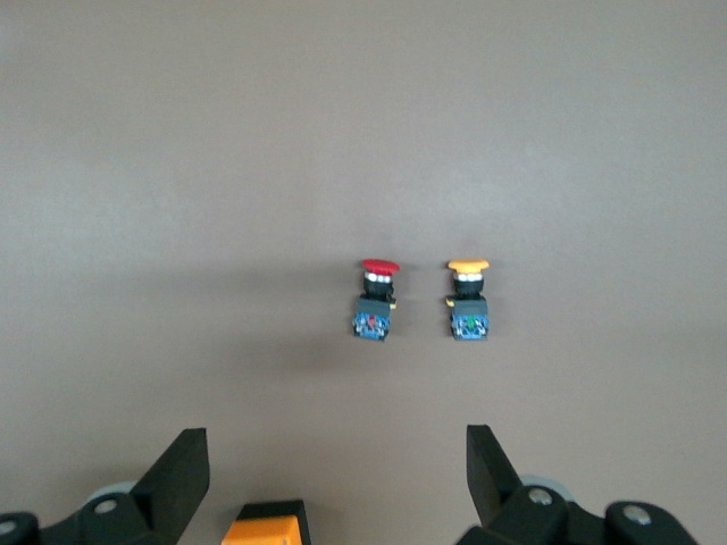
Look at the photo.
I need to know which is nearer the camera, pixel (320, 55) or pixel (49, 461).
pixel (320, 55)

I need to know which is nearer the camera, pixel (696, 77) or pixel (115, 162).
pixel (696, 77)

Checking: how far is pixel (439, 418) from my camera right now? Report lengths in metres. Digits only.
0.467

